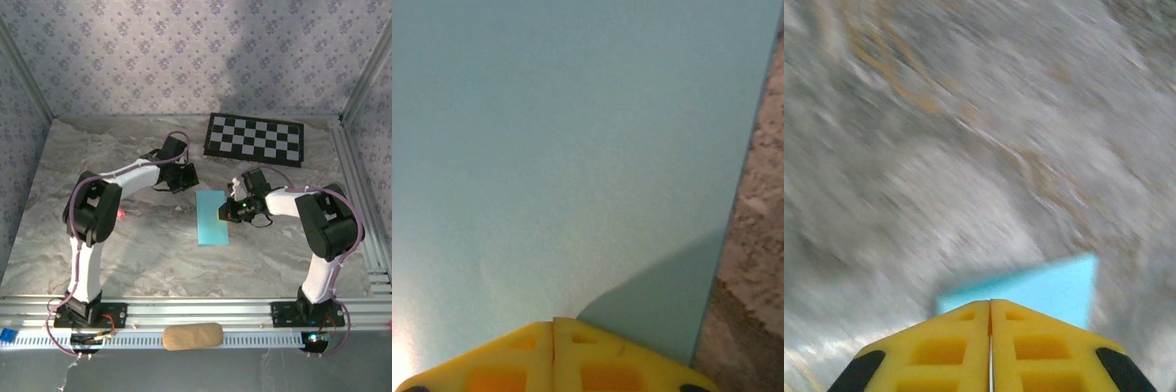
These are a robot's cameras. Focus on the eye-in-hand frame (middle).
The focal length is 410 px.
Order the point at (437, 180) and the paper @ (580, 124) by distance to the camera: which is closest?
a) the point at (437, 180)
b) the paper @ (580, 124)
b)
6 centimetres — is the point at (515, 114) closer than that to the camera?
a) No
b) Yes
a)
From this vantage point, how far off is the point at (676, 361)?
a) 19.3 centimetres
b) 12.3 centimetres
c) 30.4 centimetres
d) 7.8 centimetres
d)
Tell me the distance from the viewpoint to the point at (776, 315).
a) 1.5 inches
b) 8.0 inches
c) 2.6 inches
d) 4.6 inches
c)
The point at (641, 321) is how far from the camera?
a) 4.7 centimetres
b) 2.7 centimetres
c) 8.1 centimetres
c)
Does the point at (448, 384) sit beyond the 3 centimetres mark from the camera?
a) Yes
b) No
a)
